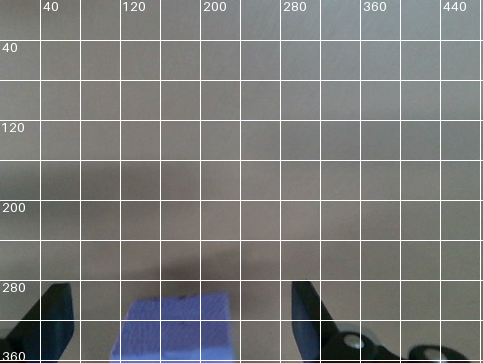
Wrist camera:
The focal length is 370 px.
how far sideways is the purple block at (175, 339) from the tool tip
0.004 m to the left
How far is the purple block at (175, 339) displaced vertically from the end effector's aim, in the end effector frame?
0.026 m down
